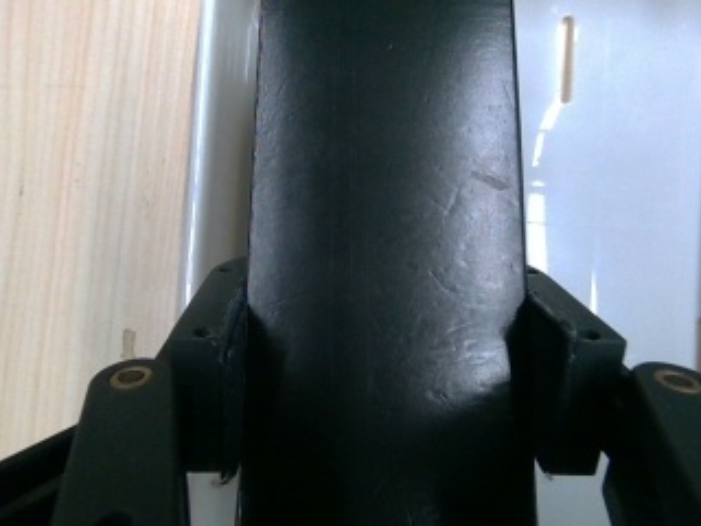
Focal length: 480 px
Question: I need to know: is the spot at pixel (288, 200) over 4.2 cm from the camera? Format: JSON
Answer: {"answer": true}

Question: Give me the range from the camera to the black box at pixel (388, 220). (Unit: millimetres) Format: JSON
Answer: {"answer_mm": 85}

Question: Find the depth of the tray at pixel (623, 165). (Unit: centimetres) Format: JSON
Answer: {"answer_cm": 19.1}

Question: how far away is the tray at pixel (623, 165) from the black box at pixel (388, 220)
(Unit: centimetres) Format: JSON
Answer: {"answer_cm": 14.9}

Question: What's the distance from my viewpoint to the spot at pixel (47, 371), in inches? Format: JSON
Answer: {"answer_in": 7.9}

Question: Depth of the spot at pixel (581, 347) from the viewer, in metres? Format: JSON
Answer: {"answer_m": 0.071}

